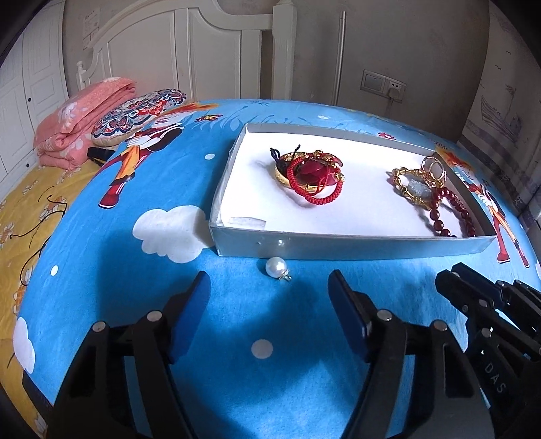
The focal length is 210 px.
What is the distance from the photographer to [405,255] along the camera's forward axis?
14.3cm

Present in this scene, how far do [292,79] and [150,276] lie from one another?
32.13 inches

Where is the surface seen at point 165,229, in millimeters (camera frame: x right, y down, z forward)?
(-91, 6, 165)

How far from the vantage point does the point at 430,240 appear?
0.12 metres

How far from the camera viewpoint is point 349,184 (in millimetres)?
209

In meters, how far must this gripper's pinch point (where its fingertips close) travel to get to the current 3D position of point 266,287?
0.01

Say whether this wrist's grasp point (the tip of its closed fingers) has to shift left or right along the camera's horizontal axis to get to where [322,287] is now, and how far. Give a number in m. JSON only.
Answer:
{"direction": "right", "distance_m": 0.036}

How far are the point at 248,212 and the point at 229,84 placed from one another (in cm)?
79.6

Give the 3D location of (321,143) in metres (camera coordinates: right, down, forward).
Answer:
(0.065, -0.100, 0.246)

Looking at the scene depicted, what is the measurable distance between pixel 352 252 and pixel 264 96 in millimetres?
801

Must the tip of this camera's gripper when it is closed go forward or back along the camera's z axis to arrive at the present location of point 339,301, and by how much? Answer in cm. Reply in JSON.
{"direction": "back", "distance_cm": 3.5}

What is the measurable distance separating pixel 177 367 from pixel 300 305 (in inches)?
3.49

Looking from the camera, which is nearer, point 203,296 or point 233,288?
point 203,296

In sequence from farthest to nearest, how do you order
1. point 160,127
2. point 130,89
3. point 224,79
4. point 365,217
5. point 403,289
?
point 130,89 > point 224,79 > point 160,127 > point 365,217 > point 403,289

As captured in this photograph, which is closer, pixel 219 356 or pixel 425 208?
pixel 219 356

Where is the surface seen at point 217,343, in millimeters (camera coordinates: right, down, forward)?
(-32, 73, 107)

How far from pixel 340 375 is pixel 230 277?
9.8 cm

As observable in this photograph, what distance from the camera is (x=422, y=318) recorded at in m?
0.11

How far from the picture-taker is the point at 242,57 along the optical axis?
0.62 m

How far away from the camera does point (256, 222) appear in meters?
0.12

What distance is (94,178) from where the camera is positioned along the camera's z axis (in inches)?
8.80

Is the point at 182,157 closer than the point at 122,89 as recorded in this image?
Yes

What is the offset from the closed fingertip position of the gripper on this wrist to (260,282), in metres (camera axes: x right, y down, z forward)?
(-0.006, 0.006, 0.007)

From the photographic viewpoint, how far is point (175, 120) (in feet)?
1.08

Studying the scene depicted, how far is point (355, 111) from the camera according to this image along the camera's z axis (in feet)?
1.34

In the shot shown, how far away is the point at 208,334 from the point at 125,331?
0.06 metres

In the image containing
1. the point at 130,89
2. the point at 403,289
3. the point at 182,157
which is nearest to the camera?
the point at 403,289
